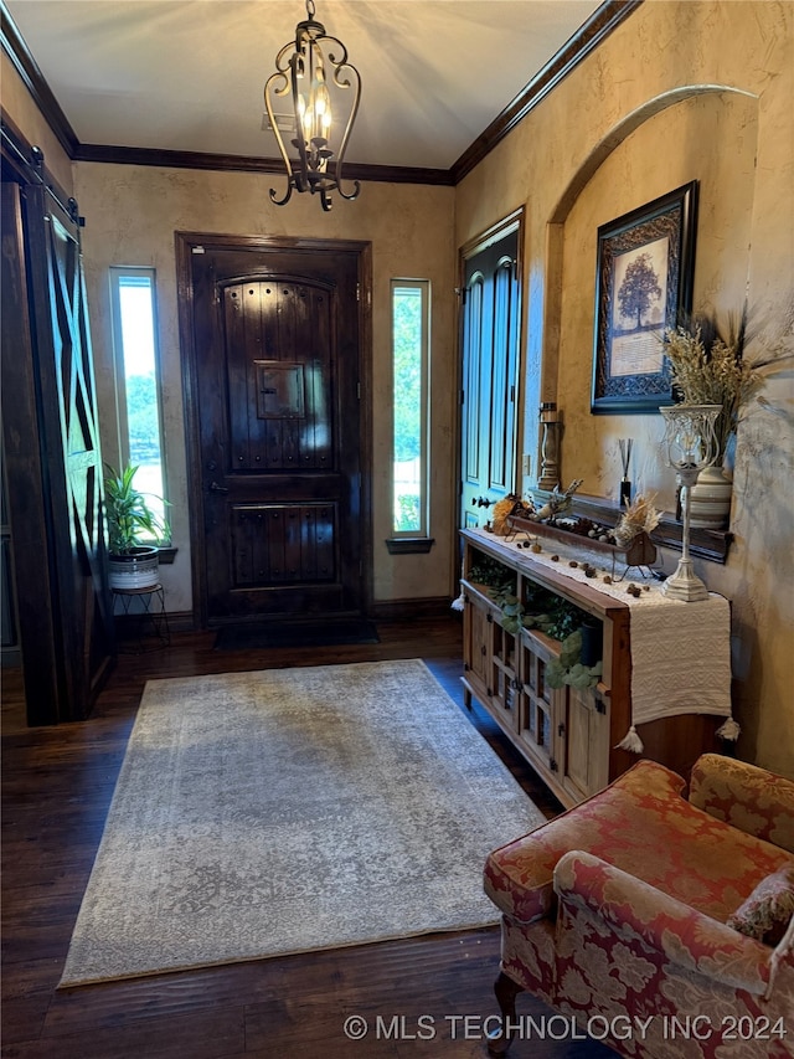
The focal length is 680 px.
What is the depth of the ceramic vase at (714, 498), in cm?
215.6
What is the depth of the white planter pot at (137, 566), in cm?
412.9
